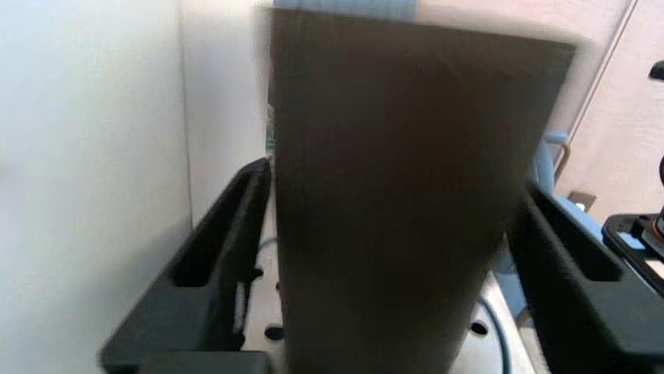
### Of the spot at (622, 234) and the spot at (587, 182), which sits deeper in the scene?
spot at (587, 182)

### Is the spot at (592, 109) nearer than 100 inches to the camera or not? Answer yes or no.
yes

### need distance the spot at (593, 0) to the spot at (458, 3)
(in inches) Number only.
14

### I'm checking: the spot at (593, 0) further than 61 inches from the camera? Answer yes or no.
no

